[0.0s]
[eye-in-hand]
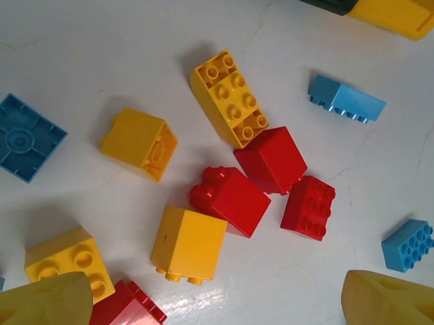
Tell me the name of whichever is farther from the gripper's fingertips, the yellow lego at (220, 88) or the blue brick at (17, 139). yellow lego
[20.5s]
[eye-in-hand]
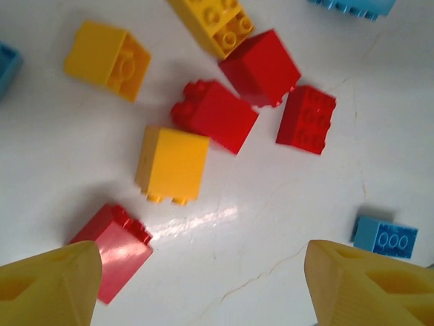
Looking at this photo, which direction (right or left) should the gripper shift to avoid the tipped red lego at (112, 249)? right
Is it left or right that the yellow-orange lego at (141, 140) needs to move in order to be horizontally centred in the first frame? right
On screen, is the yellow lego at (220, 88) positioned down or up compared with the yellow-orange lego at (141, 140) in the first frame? up
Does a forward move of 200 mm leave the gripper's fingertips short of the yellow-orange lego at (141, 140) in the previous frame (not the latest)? no
